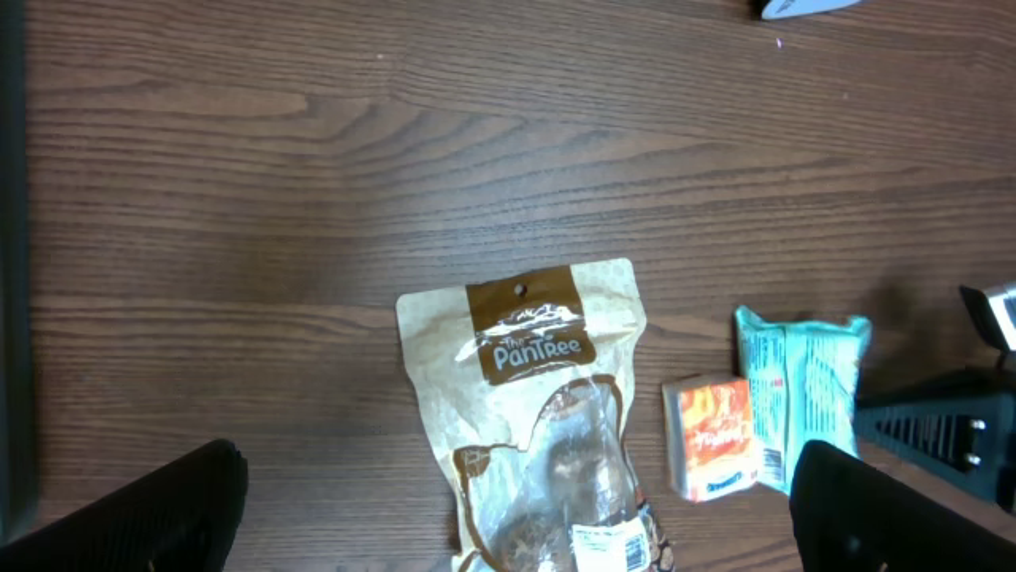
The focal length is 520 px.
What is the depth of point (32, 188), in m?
0.276
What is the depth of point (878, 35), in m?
0.373
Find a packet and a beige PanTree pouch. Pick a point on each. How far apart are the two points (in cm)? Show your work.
Packet: at (715, 453), depth ≈ 33.3 cm
Beige PanTree pouch: at (516, 342), depth ≈ 30.7 cm
Gap across the image ≈ 14.9 cm
Depth gap = 33.3 − 30.7 = 2.6 cm
Distance = √(gap across the image² + depth gap²) = √(14.9² + 2.6²) = 15.1 cm
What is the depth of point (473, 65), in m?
0.318
